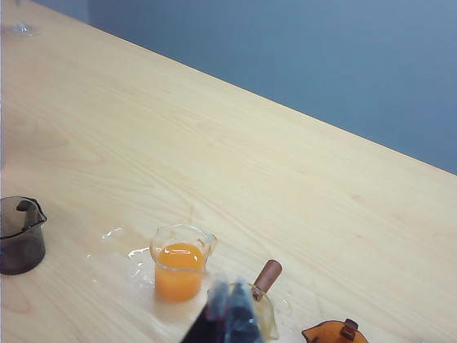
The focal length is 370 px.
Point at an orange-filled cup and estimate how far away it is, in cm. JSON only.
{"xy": [179, 265], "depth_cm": 38.0}
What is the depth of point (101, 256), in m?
0.422
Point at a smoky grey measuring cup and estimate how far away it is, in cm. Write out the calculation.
Location: (18, 232)
Endpoints: (23, 197), (23, 273)
Size in the image = 273 - 197 = 76 px
Real size ~ 8.1 cm
Depth = focal length * real size / size in the image = 370 * 8.1 / 76 = 39.4 cm
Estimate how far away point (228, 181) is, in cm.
56.4
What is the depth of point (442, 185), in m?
0.659
